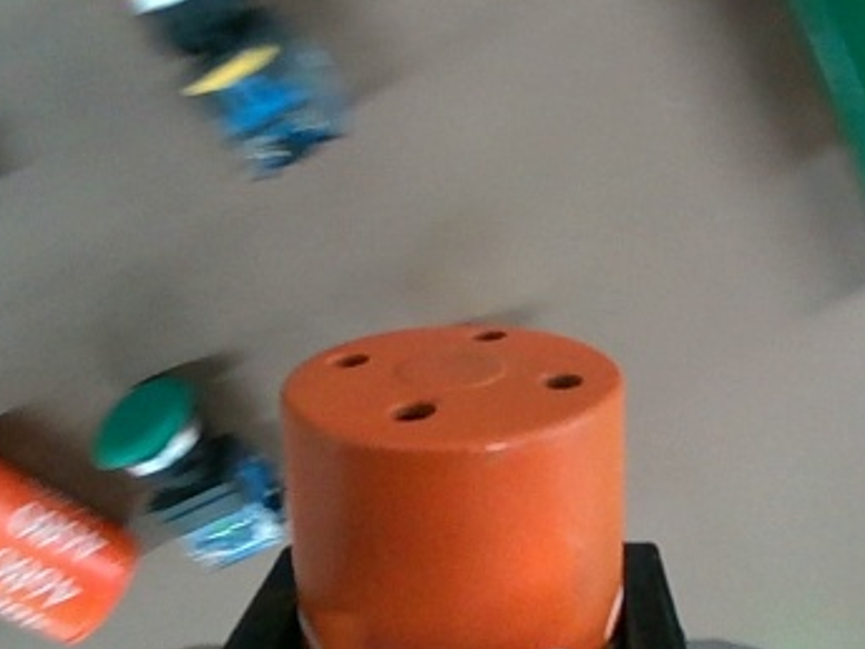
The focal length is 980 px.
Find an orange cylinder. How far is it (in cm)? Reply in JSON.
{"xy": [456, 456], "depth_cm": 11.2}
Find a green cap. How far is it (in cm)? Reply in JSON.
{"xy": [154, 411], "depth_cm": 35.9}
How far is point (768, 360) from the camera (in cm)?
41.8
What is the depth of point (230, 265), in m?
0.356
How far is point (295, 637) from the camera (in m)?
0.137
